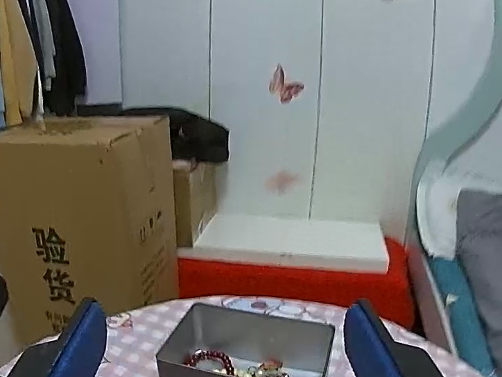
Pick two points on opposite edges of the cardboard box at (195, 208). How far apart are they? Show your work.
Real size: about 26.1 cm
Opposite edges: (194, 162), (196, 240)
Apparent size = sqrt((196 - 194)^2 + (240 - 162)^2) = 78 px
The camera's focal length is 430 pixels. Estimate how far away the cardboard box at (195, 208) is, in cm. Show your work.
Depth = focal length * real size / apparent size = 430 * 26.1 / 78 = 143.9 cm
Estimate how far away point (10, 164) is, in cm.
96.8
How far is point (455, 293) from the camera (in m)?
0.991
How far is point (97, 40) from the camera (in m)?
1.470
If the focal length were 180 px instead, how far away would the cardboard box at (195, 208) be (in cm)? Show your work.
Depth = focal length * real size / apparent size = 180 * 26.1 / 78 = 60.2 cm
